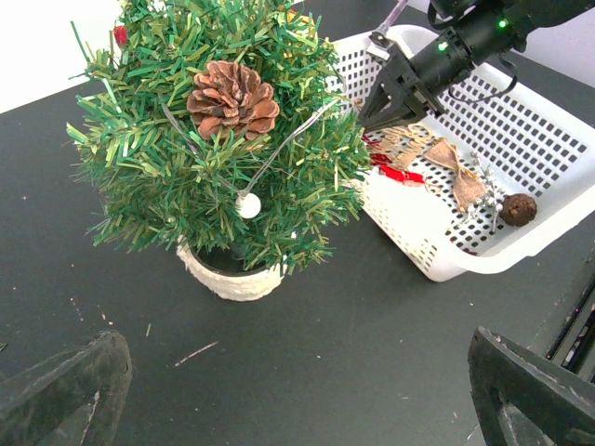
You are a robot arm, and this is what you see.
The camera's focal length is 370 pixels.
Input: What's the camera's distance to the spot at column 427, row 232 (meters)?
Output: 0.318 m
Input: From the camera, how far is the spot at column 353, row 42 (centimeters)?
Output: 48.6 cm
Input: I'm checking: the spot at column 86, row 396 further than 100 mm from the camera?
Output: nope
